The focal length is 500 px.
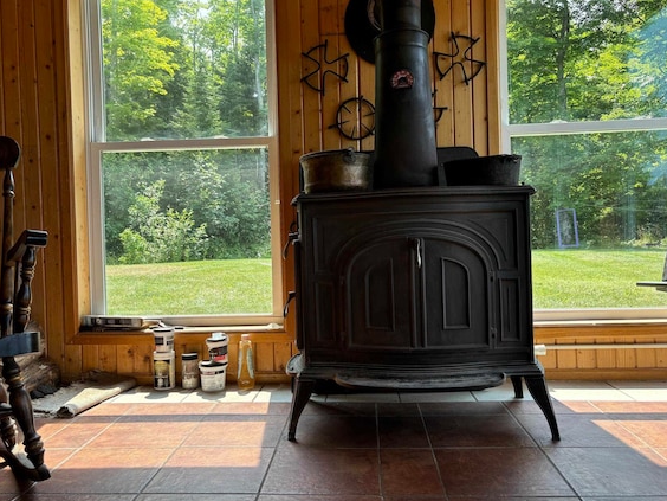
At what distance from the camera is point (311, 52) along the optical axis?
2479 mm

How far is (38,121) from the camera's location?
253cm

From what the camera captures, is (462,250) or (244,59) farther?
(244,59)

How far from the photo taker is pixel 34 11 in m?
2.51

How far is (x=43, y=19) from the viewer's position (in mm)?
2510

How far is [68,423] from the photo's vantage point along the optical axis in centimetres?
208

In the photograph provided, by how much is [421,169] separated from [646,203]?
140cm

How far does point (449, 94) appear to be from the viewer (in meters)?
2.49

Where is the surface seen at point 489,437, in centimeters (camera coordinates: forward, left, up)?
(187, -57, -69)

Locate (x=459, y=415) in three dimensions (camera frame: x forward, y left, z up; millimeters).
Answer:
(2111, -524, -684)

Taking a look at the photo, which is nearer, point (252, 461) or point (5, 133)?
point (252, 461)

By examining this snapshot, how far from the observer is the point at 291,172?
8.19ft

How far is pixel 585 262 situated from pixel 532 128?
74 centimetres

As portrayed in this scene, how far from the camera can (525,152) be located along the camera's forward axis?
8.59 ft

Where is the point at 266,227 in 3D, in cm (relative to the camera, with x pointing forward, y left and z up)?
(268, 36, 12)

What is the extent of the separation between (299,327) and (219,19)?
5.70 feet

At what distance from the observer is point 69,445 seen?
184 centimetres

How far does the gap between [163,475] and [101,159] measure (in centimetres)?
178

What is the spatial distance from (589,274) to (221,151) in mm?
2038

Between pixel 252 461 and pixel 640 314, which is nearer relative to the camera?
pixel 252 461

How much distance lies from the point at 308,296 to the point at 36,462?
1033 millimetres
